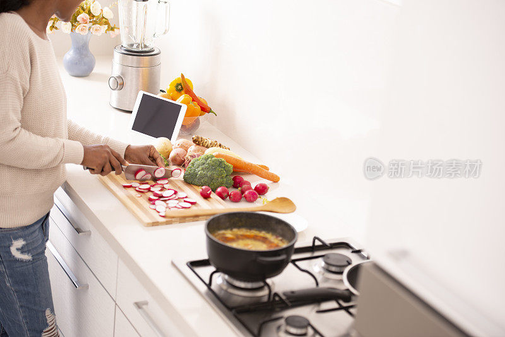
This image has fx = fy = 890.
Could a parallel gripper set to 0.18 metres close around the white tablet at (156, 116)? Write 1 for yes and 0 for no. 1
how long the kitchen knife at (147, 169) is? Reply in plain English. About 0.27 metres, I think.
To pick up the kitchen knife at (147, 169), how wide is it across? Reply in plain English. 0.04 metres, roughly.
